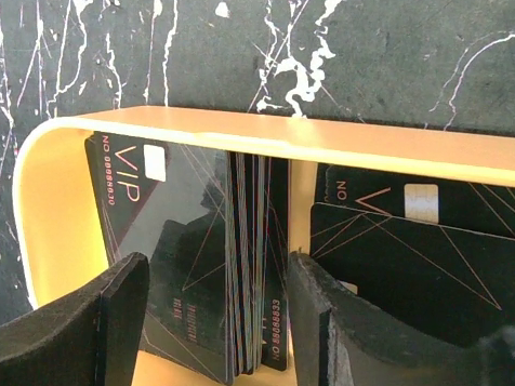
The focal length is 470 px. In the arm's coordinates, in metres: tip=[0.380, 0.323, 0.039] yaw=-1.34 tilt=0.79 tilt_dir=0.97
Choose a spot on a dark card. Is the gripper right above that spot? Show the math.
Dark card: pixel (463, 282)
Going straight down, the gripper lands at: (215, 262)
Error right in the picture: about 0.071 m
Error up in the picture: about 0.010 m (measured in the arm's xy plane; from this camera angle, the point appears below the landing spot)
Picture right, in the arm's axes = (cos(yaw), sin(yaw)) = (cos(-1.34), sin(-1.34)) = (0.229, -0.973)
Picture up, in the arm's axes = (-sin(yaw), cos(yaw)) = (0.973, 0.229)
Move = error right * picture right + error up * picture up = 0.071 * (0.229, -0.973) + 0.010 * (0.973, 0.229) = (0.026, -0.067) m
Goal = tip + move = (0.380, 0.323) + (0.026, -0.067) = (0.406, 0.256) m
Distance to move = sqrt(0.026^2 + (-0.067)^2) = 0.072 m
Lined up (within 0.02 m)? 0.072 >= 0.02, so no
